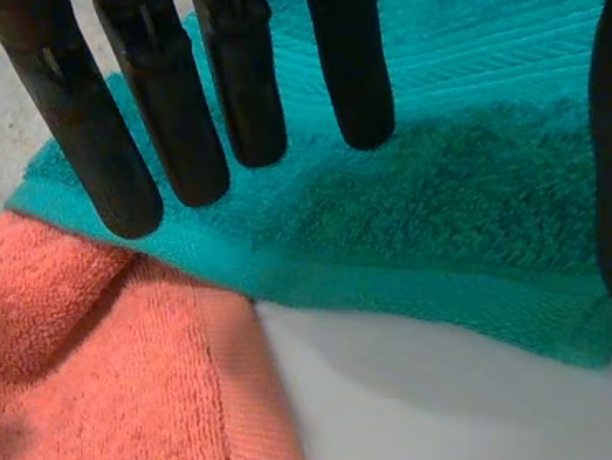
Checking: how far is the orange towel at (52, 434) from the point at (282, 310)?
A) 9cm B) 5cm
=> A
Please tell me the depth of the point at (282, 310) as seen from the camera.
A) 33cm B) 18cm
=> B
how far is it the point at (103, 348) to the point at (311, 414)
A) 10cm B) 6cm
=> A
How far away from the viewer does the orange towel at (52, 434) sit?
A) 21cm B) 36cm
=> A
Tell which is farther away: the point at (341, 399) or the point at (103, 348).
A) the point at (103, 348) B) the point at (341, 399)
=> A
